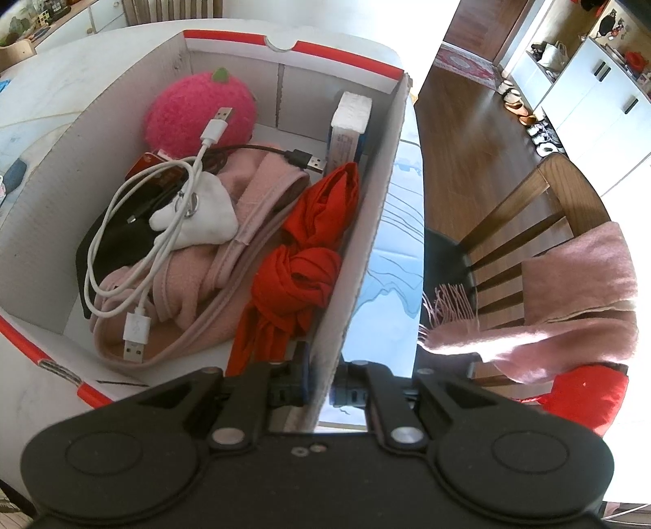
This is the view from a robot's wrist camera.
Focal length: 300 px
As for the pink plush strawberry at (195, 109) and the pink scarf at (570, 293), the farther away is the pink scarf.
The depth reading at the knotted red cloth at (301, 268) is 18 centimetres.
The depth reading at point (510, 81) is 192 centimetres.
